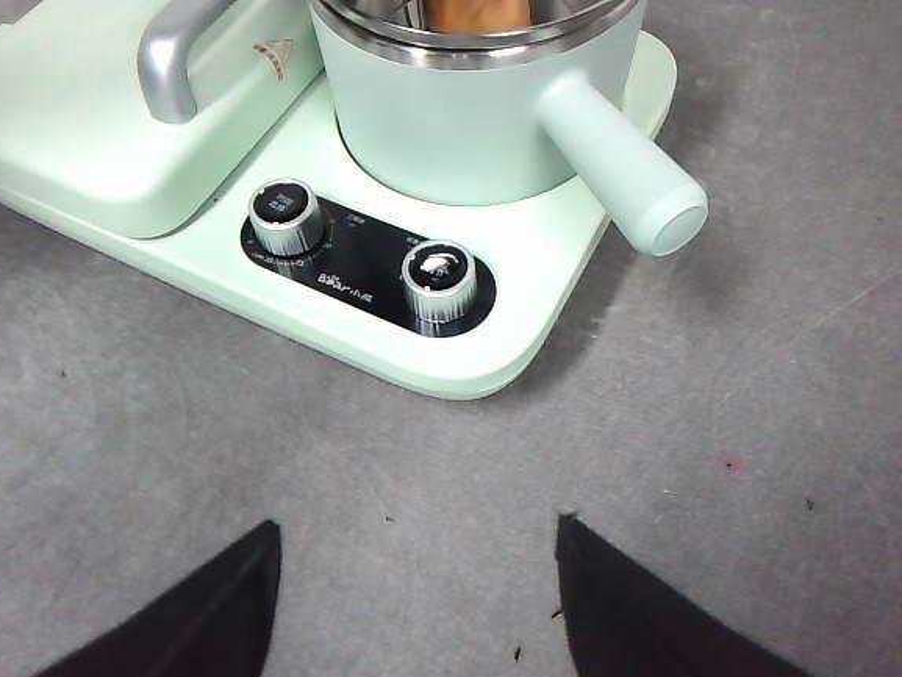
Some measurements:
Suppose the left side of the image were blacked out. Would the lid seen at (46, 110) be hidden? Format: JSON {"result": "yes"}
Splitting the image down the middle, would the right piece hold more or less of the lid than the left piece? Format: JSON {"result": "less"}
